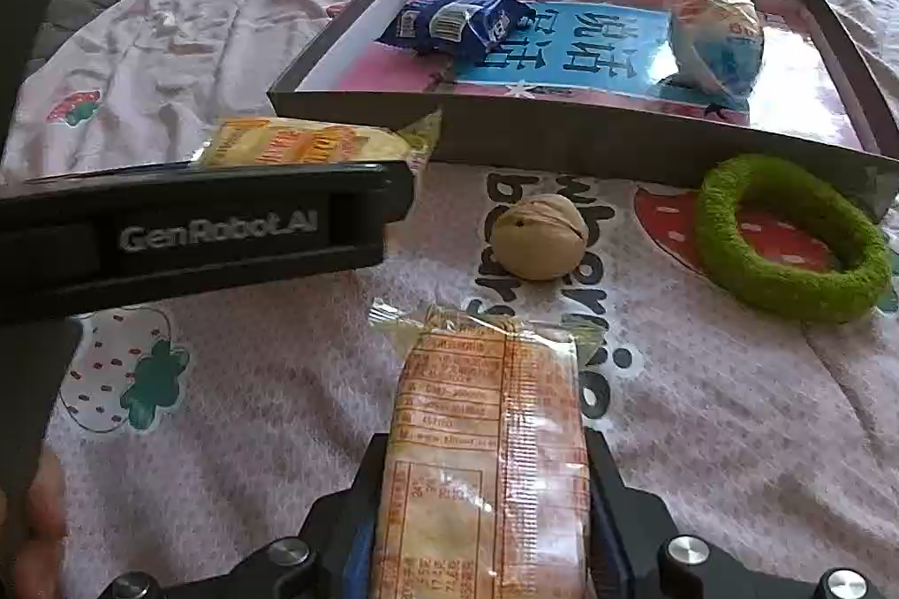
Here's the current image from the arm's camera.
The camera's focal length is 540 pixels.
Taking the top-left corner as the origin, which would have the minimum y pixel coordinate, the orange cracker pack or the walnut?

the walnut

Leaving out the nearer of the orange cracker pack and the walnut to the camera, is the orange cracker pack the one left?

no

